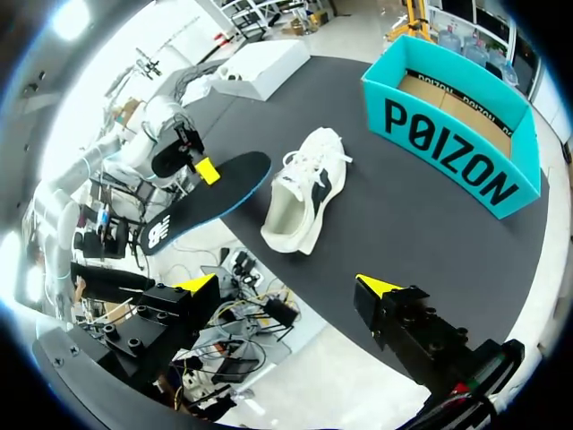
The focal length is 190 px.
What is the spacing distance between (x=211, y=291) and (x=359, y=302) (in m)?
0.085

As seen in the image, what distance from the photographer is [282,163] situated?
1.574 feet

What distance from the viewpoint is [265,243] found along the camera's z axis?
44.1cm

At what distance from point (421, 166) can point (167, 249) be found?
2261 mm

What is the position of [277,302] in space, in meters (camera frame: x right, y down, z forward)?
(-0.059, 0.542, 1.040)

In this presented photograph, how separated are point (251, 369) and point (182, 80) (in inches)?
91.10

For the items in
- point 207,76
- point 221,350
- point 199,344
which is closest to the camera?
point 199,344

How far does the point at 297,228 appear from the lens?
1.099 ft

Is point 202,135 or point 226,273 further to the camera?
point 226,273

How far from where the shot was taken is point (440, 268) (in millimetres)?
268

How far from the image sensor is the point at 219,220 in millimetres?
1558

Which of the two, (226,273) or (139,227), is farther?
(139,227)

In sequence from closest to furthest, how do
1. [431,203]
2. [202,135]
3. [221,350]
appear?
[431,203]
[202,135]
[221,350]

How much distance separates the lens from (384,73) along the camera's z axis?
1.015 ft

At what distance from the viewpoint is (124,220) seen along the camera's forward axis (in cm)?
160.7

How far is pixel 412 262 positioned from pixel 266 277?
946 mm

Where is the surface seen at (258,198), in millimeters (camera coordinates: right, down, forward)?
(-76, -33, 482)

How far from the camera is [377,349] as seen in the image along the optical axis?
27.4 cm

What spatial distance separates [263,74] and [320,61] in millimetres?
242

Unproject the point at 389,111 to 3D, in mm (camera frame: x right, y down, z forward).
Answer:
(198, -194, 293)

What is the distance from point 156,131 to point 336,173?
0.402 metres

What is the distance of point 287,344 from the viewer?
37.14 inches

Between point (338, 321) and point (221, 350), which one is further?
point (221, 350)
